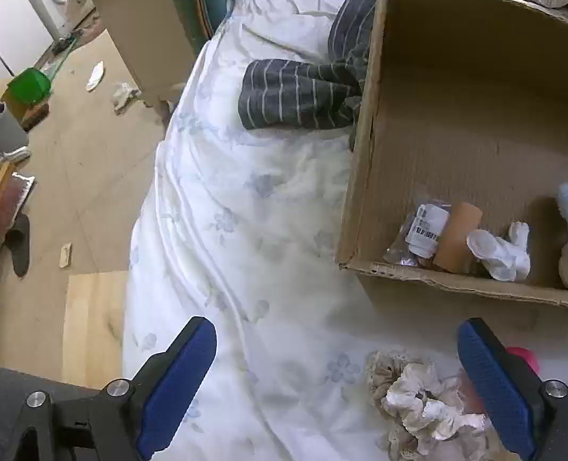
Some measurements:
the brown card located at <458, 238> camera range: 20.6 centimetres.
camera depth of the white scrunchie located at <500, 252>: 17.9 centimetres.
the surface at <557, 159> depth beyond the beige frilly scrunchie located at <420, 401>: 5.1 centimetres.
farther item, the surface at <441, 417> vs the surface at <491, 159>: The surface at <491, 159>.
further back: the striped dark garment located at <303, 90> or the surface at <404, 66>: The striped dark garment located at <303, 90>.
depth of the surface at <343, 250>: 15.0 centimetres.
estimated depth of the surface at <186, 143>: 31.8 centimetres.
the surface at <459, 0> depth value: 14.9 centimetres.
